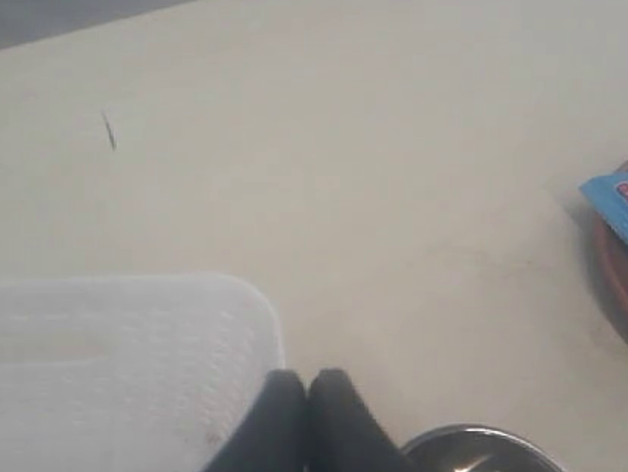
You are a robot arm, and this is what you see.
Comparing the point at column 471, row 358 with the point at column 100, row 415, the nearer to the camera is the point at column 100, row 415.
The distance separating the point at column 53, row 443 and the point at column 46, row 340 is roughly 5.9 centimeters.
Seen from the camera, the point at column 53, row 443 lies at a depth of 26.2 centimeters.
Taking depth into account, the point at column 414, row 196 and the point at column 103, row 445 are 18.1 centimeters apart.
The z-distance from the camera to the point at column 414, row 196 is 35.9 centimeters.
